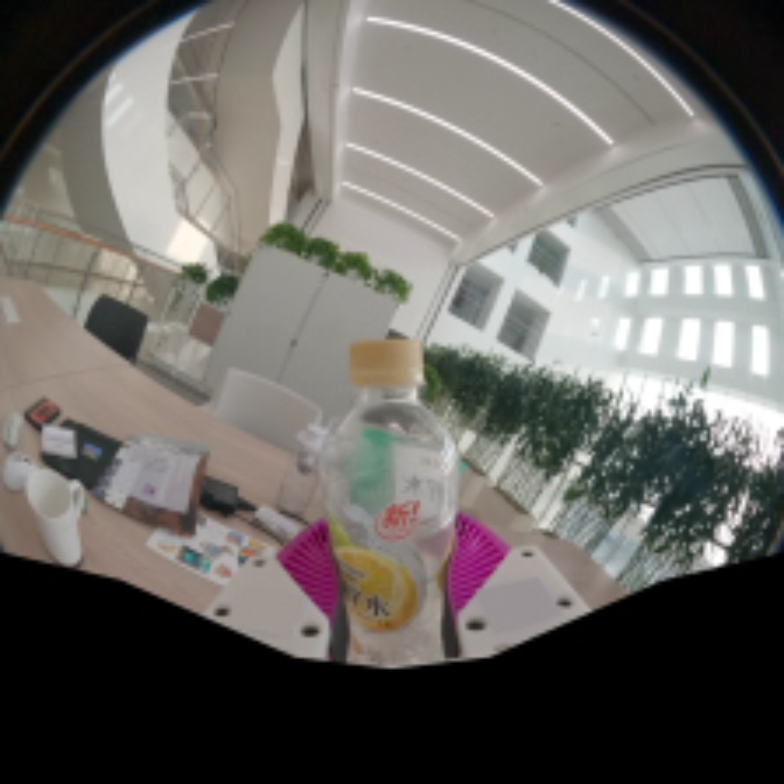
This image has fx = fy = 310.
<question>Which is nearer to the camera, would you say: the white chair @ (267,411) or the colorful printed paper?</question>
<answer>The colorful printed paper</answer>
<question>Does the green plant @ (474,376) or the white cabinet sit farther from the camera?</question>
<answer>The green plant</answer>
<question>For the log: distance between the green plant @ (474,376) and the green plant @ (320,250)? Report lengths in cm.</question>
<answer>301.1 cm</answer>
